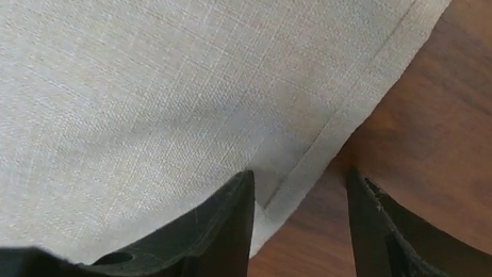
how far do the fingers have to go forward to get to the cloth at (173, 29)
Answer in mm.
21 millimetres.
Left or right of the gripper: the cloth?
Left.
